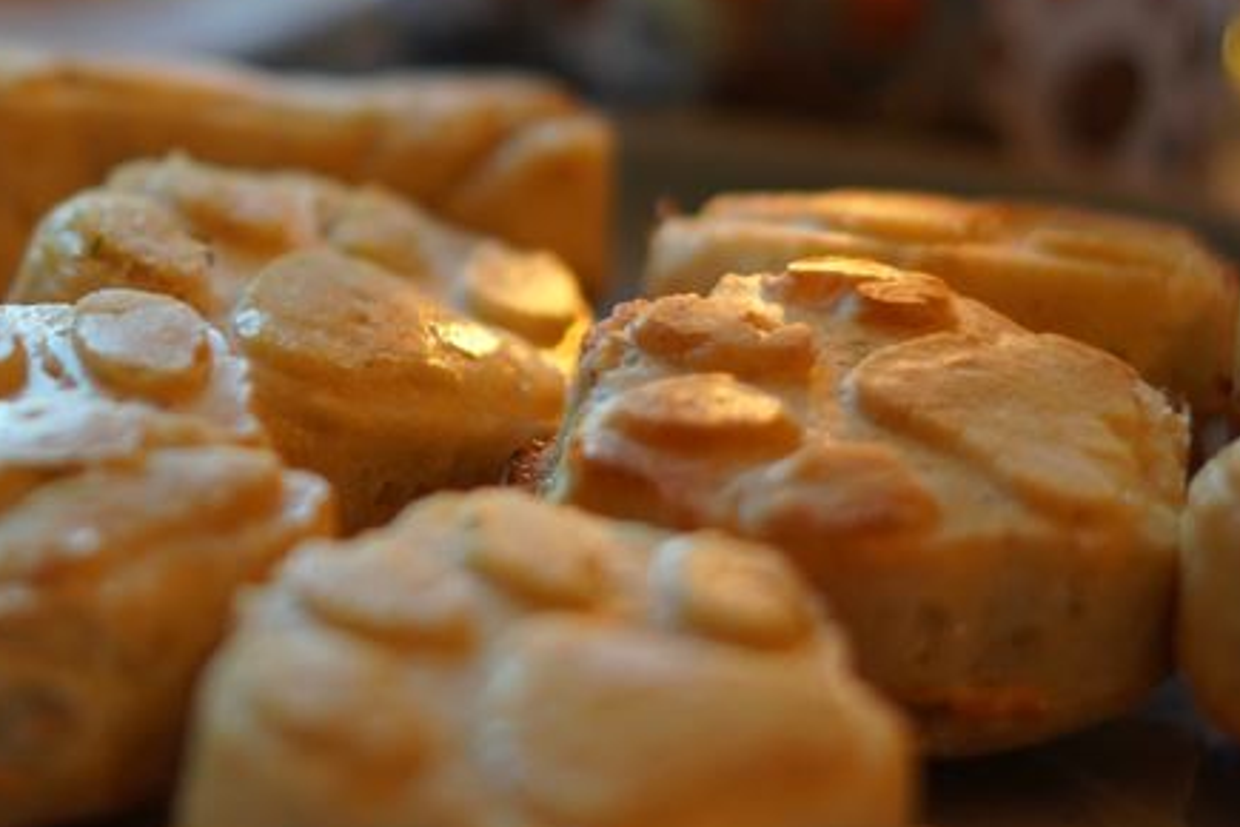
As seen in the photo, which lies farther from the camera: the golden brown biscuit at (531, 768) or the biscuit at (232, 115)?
The biscuit

